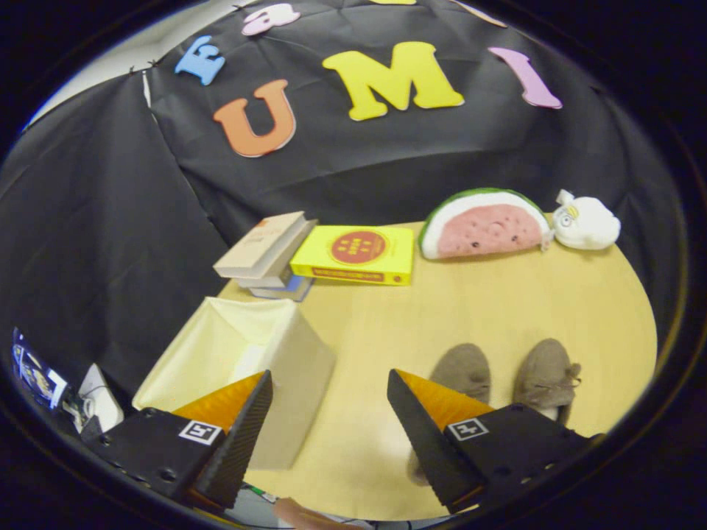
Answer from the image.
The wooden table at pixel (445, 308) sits 41 centimetres from the camera.
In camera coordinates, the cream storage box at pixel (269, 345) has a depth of 24 centimetres.
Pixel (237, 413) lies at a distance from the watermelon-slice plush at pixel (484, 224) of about 51 centimetres.
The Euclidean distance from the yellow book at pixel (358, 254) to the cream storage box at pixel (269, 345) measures 33 centimetres.
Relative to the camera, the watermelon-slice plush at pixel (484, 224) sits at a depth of 43 centimetres.
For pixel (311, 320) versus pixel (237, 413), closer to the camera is pixel (237, 413).
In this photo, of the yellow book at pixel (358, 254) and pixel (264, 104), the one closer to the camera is the yellow book at pixel (358, 254).
